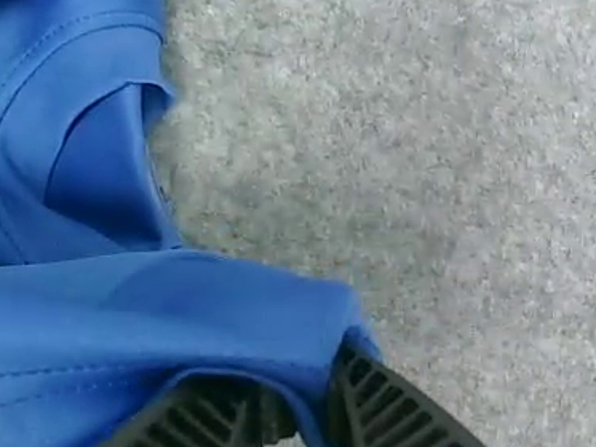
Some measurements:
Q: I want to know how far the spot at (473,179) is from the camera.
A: 303mm
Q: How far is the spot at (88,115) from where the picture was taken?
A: 224mm
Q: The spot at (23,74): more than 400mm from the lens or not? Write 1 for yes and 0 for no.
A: 0
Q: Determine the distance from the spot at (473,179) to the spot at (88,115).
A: 159mm
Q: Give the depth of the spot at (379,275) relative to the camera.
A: 285mm
